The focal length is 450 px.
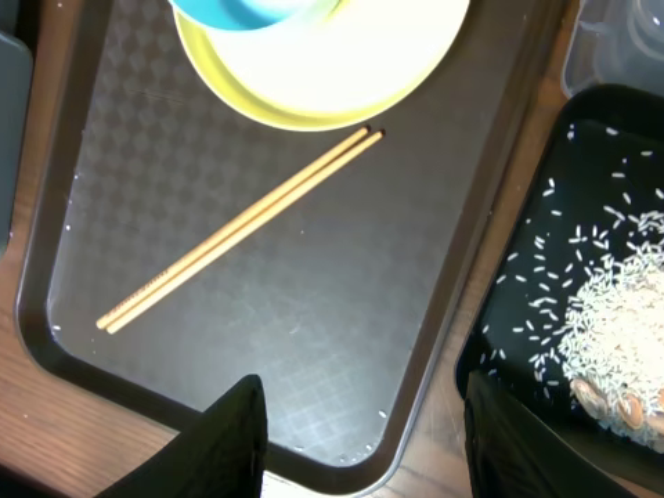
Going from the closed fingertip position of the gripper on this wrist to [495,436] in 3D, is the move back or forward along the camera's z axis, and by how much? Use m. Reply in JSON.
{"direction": "back", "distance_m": 0.022}

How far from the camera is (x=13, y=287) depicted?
0.364m

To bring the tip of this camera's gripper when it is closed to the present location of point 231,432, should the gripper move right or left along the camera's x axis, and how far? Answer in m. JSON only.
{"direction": "left", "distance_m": 0.021}

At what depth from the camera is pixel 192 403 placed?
0.330m

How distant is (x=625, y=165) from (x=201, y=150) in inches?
10.48

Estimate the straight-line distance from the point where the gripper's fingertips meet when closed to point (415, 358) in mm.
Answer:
199

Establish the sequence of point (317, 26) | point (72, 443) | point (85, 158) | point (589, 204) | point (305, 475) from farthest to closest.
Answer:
point (72, 443) > point (85, 158) > point (305, 475) > point (317, 26) > point (589, 204)

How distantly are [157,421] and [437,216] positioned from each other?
24.7 centimetres

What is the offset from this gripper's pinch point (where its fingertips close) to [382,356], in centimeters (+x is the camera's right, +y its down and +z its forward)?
(2.8, 3.5, 19.7)

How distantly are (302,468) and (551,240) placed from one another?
0.222 meters

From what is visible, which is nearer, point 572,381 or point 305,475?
point 572,381

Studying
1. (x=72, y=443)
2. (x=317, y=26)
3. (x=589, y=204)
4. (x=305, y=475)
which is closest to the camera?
(x=589, y=204)

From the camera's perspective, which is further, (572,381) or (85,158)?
(85,158)

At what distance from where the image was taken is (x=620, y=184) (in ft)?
0.813

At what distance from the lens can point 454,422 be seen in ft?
0.941

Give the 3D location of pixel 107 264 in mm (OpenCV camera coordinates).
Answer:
(-164, 12, 338)

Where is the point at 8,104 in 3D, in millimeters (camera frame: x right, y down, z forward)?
(-230, -103, 331)

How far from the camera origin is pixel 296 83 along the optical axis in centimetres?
28.7

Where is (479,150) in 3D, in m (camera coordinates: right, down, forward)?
(0.089, -0.060, 0.265)

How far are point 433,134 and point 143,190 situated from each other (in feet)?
0.672

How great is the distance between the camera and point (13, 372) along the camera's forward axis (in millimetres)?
372

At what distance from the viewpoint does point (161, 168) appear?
0.320 metres

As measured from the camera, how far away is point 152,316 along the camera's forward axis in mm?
332

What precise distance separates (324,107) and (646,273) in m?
0.215

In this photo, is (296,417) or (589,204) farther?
(296,417)

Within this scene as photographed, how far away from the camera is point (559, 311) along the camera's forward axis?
262mm

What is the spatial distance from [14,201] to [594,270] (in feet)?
1.356
